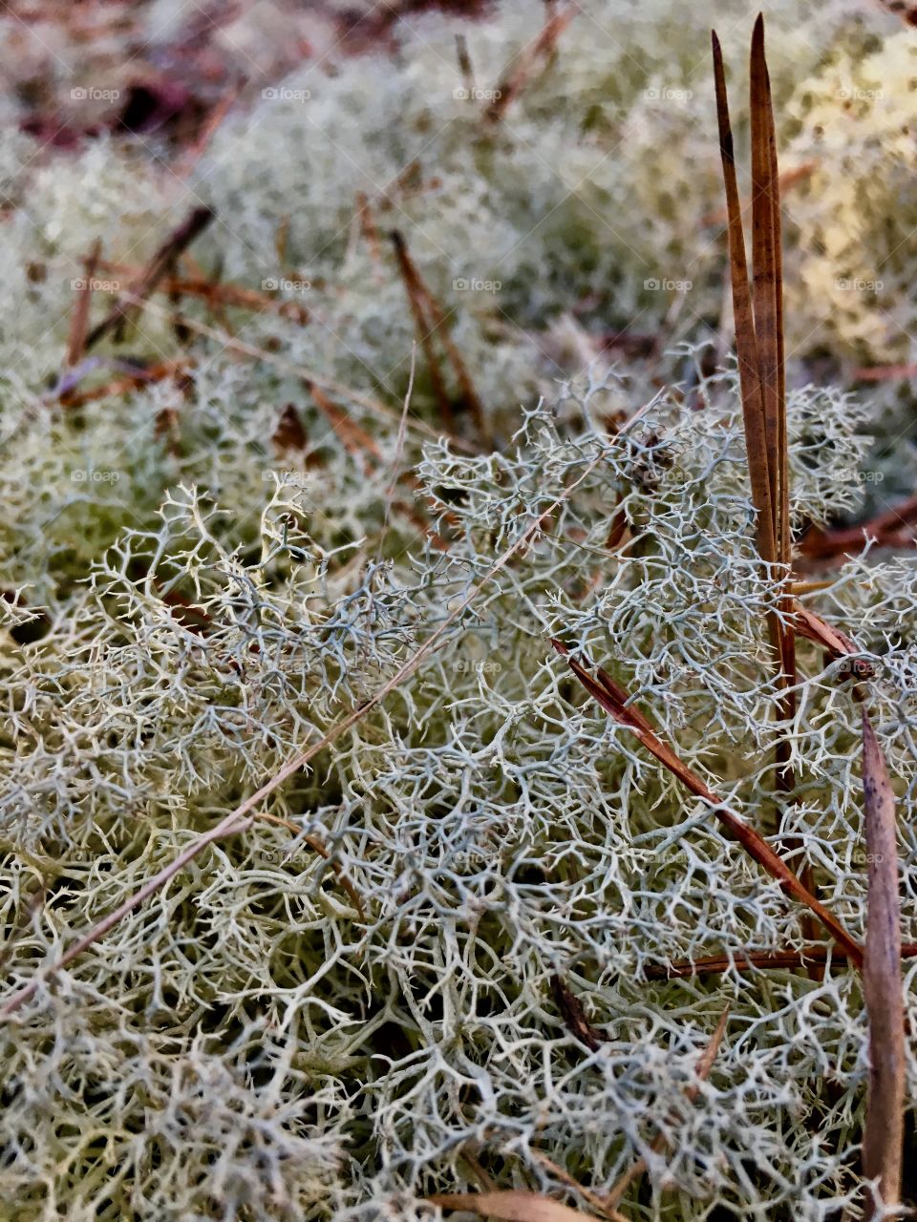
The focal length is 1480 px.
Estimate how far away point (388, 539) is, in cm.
15.2
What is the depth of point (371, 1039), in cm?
11.6
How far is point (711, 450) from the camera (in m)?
0.130
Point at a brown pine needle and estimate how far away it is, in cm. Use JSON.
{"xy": [745, 328], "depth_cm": 12.6}
